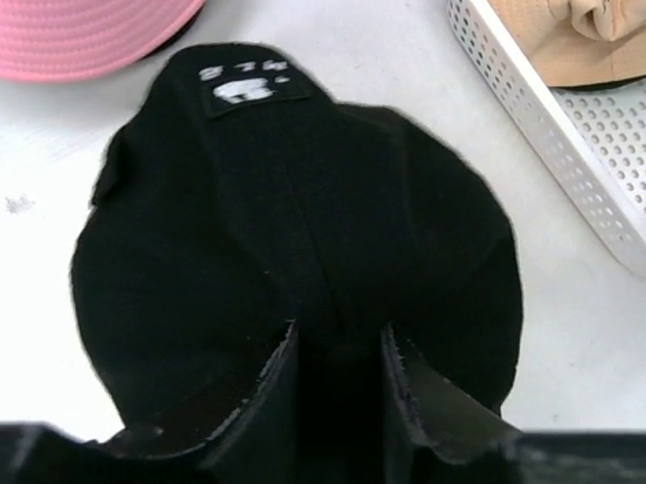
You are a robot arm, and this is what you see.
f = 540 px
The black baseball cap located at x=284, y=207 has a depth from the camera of 15 centimeters.
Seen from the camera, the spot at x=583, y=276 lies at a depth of 41 centimeters.
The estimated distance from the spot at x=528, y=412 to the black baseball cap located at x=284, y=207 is 32 centimeters.
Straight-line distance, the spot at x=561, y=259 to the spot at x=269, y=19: 29 centimeters.
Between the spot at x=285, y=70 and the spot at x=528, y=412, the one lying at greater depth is the spot at x=528, y=412.
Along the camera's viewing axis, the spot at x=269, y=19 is 43 centimeters out.
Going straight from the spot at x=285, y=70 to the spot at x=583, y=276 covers 33 centimeters.
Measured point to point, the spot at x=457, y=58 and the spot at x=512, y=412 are 28 centimeters apart.
